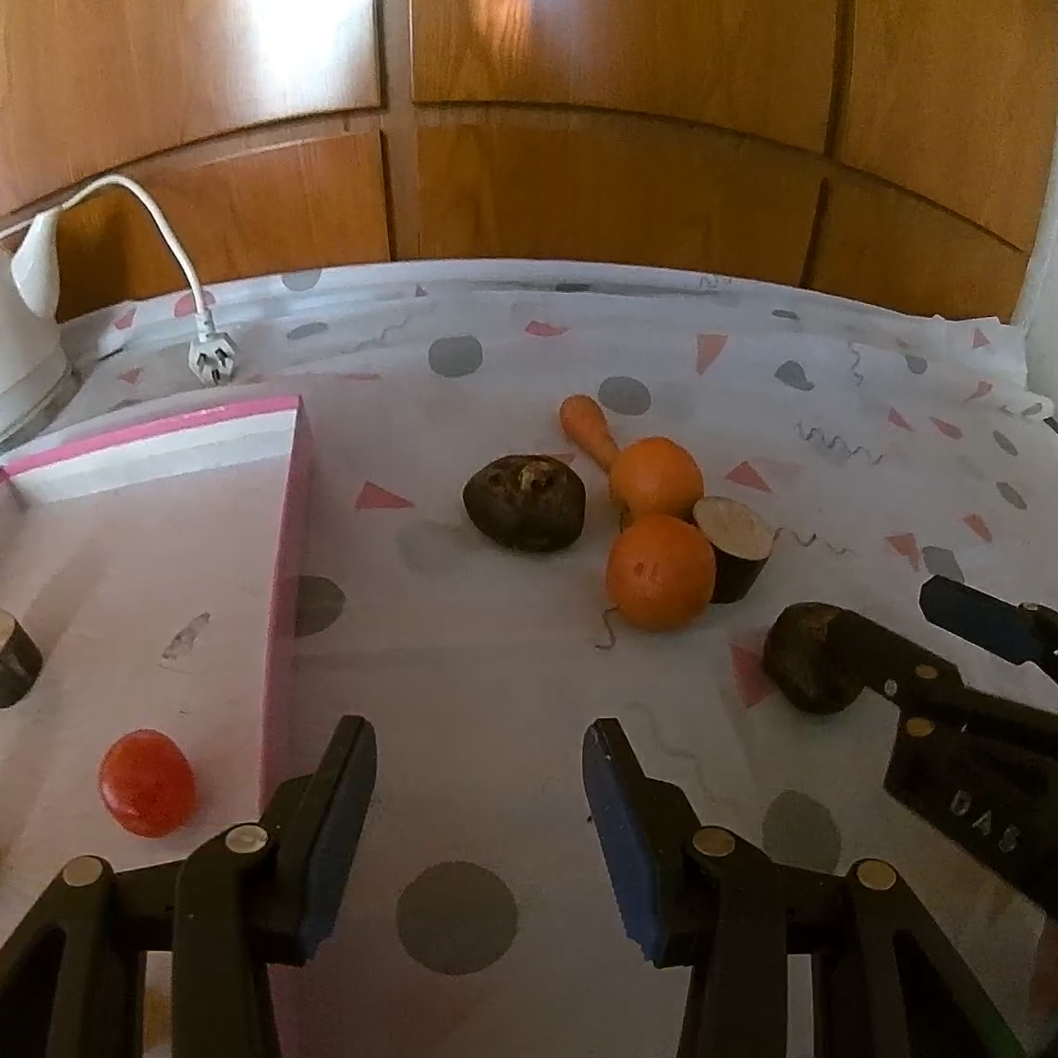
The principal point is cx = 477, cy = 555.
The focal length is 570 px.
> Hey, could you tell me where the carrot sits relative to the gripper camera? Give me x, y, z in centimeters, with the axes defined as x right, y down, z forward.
(5.5, -7.9, 27.0)
